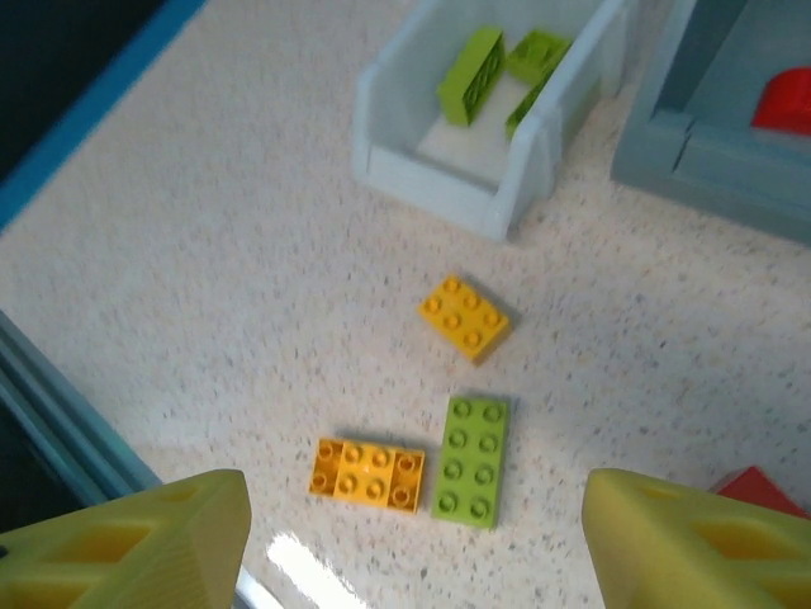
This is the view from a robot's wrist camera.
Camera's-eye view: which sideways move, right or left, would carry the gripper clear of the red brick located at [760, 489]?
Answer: left
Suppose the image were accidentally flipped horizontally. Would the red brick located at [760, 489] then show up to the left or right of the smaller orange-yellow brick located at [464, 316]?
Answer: left
